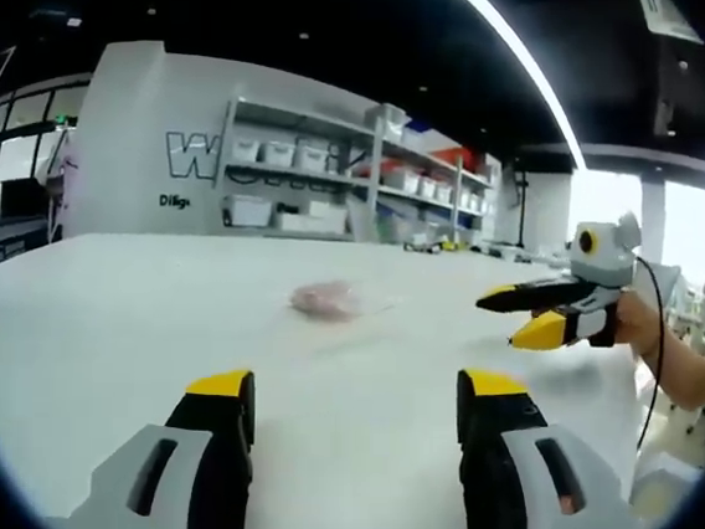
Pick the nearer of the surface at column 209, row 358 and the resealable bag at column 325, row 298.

surface at column 209, row 358

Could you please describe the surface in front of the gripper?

It is a smooth white tabletop.

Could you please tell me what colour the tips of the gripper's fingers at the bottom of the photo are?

The fingertips are yellow and black.

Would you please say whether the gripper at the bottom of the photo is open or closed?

It is open.

